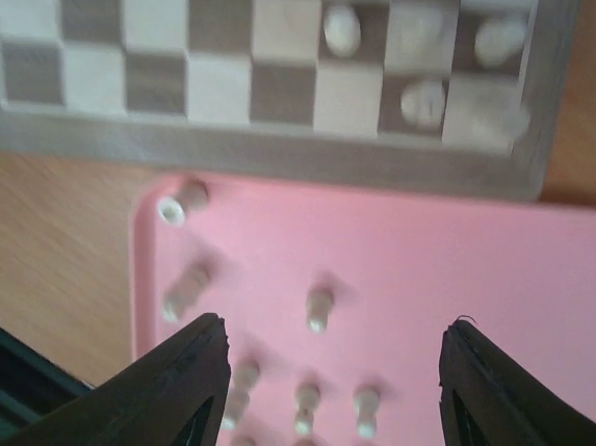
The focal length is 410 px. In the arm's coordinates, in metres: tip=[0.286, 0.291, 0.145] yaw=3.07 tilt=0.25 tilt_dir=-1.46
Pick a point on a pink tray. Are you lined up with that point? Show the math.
Pink tray: pixel (563, 285)
Spot straight below the gripper: (350, 209)
Offset right in the image ≈ 0.119 m
Offset up in the image ≈ -0.043 m
Image right, in the arm's axes = (cos(yaw), sin(yaw)) = (cos(3.07), sin(3.07)) = (-0.997, 0.072)
Image up, in the arm's axes = (-sin(yaw), cos(yaw)) = (-0.072, -0.997)
Move = offset right × image right + offset up × image up = 0.119 × (-0.997, 0.072) + (-0.043) × (-0.072, -0.997) = (-0.116, 0.051) m
Target = tip + move = (0.286, 0.291) + (-0.116, 0.051) = (0.170, 0.342) m
Length of the move = √((-0.116)² + 0.051²) = 0.127 m
Lined up (within 0.02 m)? 0.127 ≥ 0.02, so no
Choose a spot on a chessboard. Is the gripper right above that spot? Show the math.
Chessboard: pixel (202, 37)
Spot straight below the gripper: (350, 209)
Offset right in the image ≈ -0.069 m
Offset up in the image ≈ 0.086 m
Image right, in the arm's axes = (cos(yaw), sin(yaw)) = (cos(3.07), sin(3.07)) = (-0.997, 0.072)
Image up, in the arm's axes = (-sin(yaw), cos(yaw)) = (-0.072, -0.997)
Move = offset right × image right + offset up × image up = -0.069 × (-0.997, 0.072) + 0.086 × (-0.072, -0.997) = (0.063, -0.091) m
Target = tip + move = (0.286, 0.291) + (0.063, -0.091) = (0.349, 0.200) m
Length of the move = √(0.063² + (-0.091)²) = 0.111 m
Lined up (within 0.02 m)? 0.111 ≥ 0.02, so no
